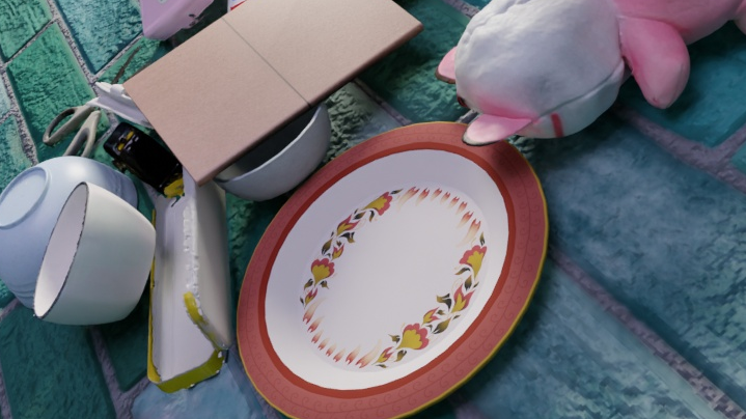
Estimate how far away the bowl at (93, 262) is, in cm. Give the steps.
Edges: (106, 189), (59, 324)
True span ≈ 11.5 cm
Span in the image = sqrt((106 - 59)^2 + (324 - 189)^2) = 143 px
Focal length ≈ 950 px
Depth = focal length * true span / span in the image = 950 * 11.5 / 143 = 76.4 cm
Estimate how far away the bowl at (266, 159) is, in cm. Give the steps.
Edges: (222, 188), (327, 108)
True span ≈ 10.3 cm
Span in the image = sqrt((327 - 222)^2 + (188 - 108)^2) = 132 px
Depth = focal length * true span / span in the image = 950 * 10.3 / 132 = 74.1 cm
